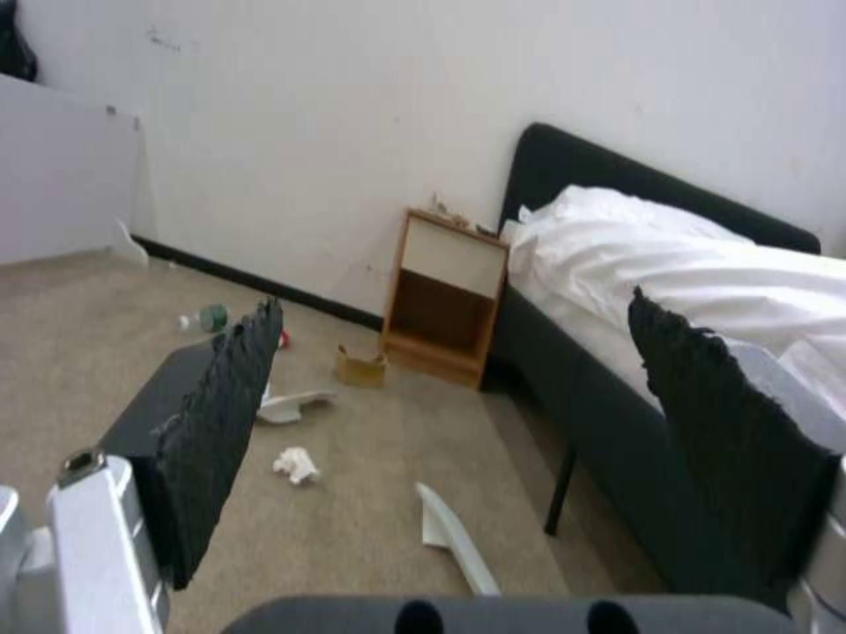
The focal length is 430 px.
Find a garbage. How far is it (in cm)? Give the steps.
Location: (295, 460)
Endpoints: (284, 451), (303, 481)
Size in the image = sqrt((303 - 284)^2 + (481 - 451)^2) = 36 px
Actual size: about 6.9 cm
Depth = focal length * actual size / size in the image = 430 * 6.9 / 36 = 82.4 cm
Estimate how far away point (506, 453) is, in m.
1.285
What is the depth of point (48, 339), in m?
1.028
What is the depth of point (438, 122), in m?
1.801
